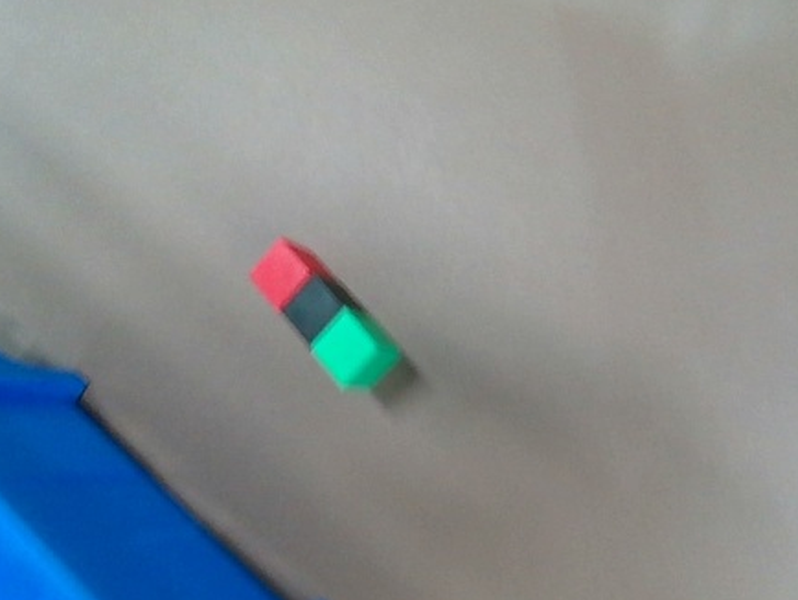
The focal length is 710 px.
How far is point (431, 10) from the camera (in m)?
0.477
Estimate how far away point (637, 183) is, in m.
0.422
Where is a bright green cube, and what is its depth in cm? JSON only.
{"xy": [352, 346], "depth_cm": 43.2}
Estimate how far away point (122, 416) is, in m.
0.540
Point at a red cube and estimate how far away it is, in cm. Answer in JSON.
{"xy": [291, 264], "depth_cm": 45.1}
